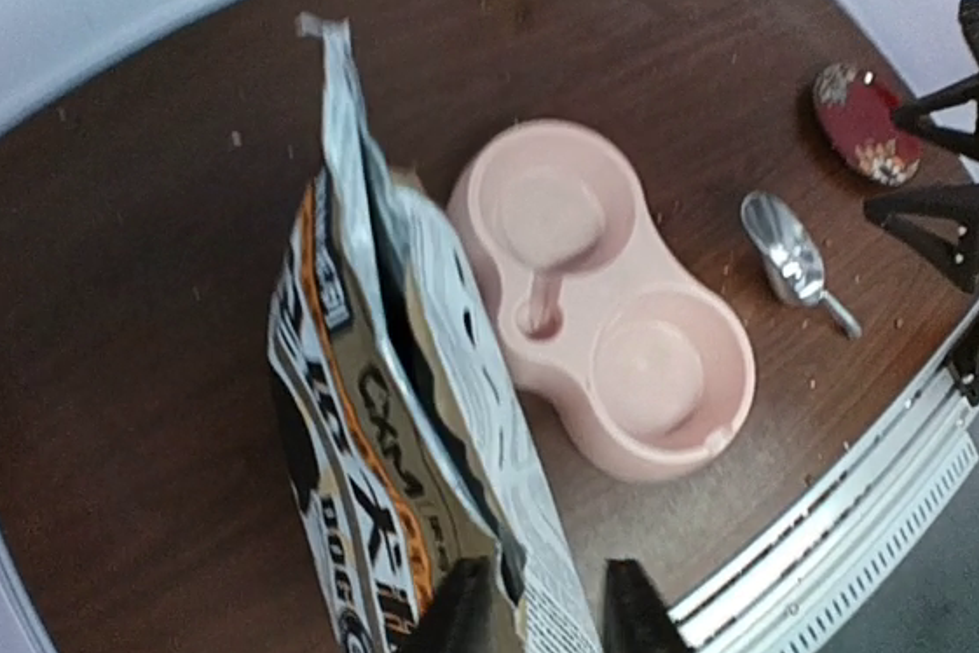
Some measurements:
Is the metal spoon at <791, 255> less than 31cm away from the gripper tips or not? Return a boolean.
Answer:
false
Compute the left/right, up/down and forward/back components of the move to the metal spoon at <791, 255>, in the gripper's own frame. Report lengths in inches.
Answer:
8.1in right, 3.4in down, 14.6in forward
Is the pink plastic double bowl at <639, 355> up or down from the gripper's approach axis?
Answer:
down
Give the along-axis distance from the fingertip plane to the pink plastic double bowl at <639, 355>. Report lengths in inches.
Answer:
13.2in
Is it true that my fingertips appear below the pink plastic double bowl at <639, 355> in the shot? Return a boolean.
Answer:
true
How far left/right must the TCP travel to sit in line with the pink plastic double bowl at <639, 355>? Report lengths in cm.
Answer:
7.5cm right
